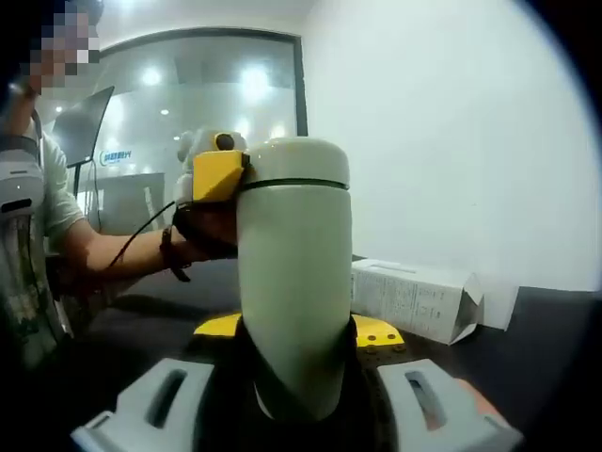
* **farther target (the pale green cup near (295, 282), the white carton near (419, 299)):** The white carton.
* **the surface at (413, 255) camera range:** 18.5 inches.
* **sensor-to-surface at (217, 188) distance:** 3.3 inches.
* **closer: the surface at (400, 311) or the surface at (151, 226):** The surface at (400, 311).
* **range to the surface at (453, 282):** 5.8 inches.
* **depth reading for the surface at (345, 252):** 3.4 inches.
